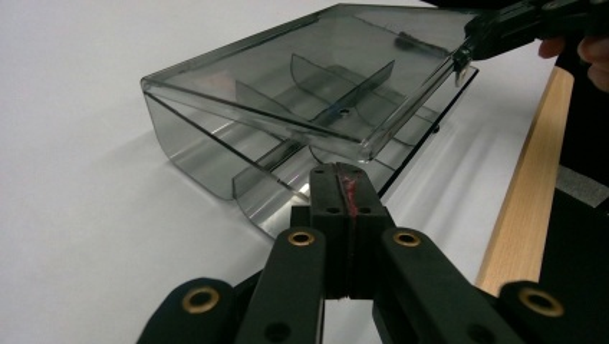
Which is at a greater distance from the camera, the spot at x=464, y=162 or the spot at x=144, y=283?
The spot at x=464, y=162.
what is distance of the spot at x=362, y=252 to the camera
7.6 cm.
How far back from the lens is the spot at x=500, y=111?
27.4 cm.
